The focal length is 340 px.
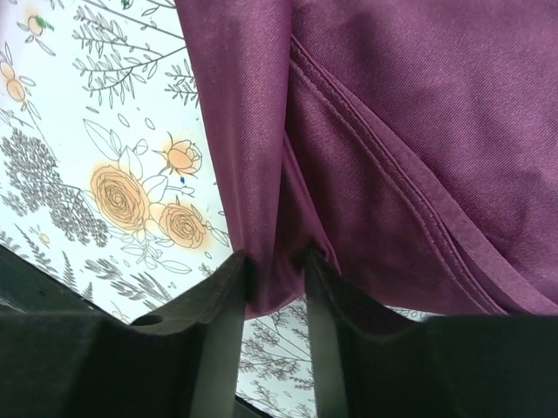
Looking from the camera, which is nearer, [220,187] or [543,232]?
[543,232]

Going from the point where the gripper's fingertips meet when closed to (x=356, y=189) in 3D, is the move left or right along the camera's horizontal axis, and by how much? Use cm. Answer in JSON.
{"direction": "right", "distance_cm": 3.1}

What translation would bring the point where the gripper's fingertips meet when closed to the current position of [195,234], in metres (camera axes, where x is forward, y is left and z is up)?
(0.030, 0.042, 0.008)

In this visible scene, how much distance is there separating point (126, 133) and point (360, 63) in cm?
11.4

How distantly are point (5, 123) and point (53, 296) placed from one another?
14.2 centimetres

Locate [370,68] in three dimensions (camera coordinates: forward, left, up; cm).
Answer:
(11.3, -3.0, 4.8)

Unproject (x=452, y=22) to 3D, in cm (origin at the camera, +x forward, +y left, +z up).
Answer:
(10.0, -5.1, 5.7)

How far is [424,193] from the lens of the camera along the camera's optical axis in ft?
0.398

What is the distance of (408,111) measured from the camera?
0.115 metres

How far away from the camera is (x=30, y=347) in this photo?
1.26 inches

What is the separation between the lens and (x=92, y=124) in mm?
171

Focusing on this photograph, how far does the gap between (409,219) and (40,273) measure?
27.2 centimetres

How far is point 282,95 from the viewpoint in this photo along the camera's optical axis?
0.114m

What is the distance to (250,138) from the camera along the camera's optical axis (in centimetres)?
11.7

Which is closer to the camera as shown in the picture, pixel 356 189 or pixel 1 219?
pixel 356 189

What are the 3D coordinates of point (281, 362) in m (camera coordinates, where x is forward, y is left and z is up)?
(0.203, -0.001, -0.089)

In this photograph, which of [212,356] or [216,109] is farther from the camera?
[216,109]

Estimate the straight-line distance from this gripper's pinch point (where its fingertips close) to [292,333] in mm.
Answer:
61

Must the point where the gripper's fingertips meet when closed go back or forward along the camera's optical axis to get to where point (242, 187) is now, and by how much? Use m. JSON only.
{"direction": "back", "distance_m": 0.024}

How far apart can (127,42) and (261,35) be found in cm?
7.2

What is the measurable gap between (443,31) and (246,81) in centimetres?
6.2

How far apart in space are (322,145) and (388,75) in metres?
0.032

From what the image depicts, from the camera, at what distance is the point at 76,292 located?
25.4 cm

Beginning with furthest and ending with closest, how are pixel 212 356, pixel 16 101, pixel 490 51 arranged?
pixel 16 101
pixel 490 51
pixel 212 356

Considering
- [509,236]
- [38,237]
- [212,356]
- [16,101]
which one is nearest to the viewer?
[212,356]

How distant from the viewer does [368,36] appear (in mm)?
109

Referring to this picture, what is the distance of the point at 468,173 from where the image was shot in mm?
117
